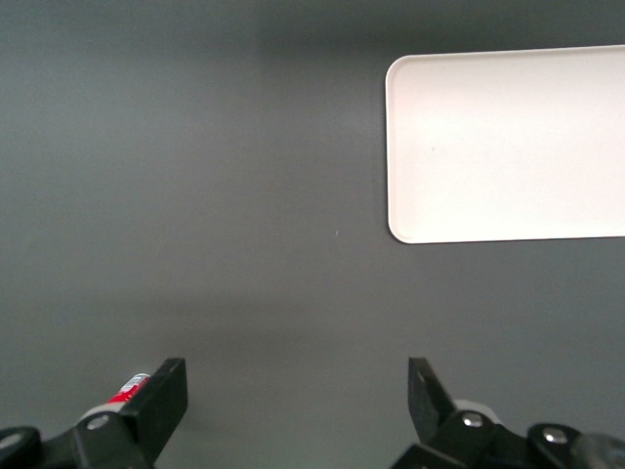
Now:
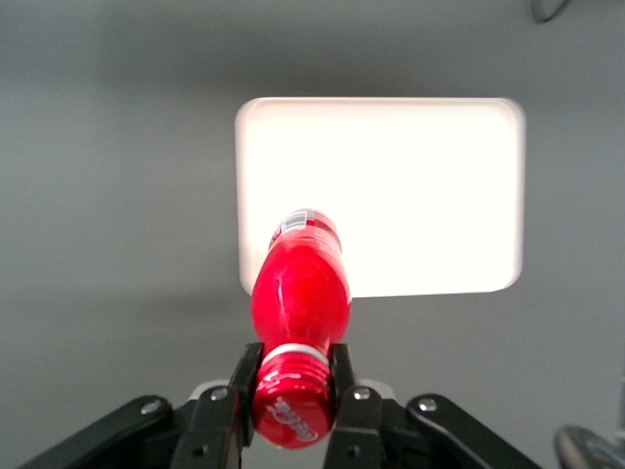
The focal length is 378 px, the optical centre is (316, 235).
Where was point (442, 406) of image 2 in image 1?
on the gripper
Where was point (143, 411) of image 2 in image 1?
on the gripper
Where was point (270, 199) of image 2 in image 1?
[412, 151]
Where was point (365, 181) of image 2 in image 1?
[501, 131]
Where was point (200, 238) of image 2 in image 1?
[348, 189]
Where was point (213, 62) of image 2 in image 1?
[360, 26]
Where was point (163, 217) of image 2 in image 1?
[316, 170]
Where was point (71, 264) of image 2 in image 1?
[238, 214]
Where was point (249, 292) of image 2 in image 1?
[392, 237]
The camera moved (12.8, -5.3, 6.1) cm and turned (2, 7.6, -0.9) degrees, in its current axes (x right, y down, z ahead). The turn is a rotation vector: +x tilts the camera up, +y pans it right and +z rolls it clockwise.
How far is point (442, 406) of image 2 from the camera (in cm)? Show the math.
In image 1: it moves with the camera, so can't triangulate
Depth by eye ≈ 9.9 cm
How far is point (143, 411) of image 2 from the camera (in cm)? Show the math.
In image 1: it moves with the camera, so can't triangulate
Depth by eye ≈ 10.2 cm
